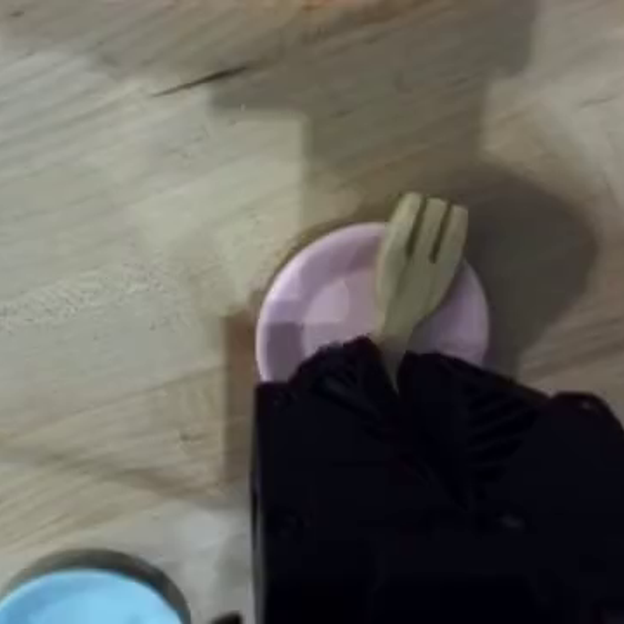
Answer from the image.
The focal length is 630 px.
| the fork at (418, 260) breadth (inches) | 0.9 |
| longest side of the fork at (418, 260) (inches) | 2.0 |
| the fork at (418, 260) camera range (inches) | 7.8 |
